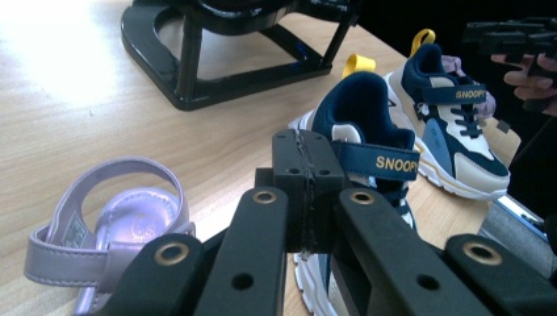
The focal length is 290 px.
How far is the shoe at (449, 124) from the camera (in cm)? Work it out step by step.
Real size ≈ 19.6 cm
Endpoints: (414, 55), (488, 199)
Size in the image = √((488 - 414)² + (199 - 55)²) = 162 px
Distance = focal length · real size / size in the image = 290 · 19.6 / 162 = 35.1 cm
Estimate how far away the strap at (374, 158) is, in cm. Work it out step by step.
Real size ≈ 2.0 cm
Endpoints: (372, 176), (376, 144)
Size in the image = √((376 - 372)² + (176 - 144)²) = 32 px
Distance = focal length · real size / size in the image = 290 · 2.0 / 32 = 18.1 cm
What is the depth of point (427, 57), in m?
0.371
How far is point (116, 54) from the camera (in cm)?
31.6
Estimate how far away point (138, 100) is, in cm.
28.0
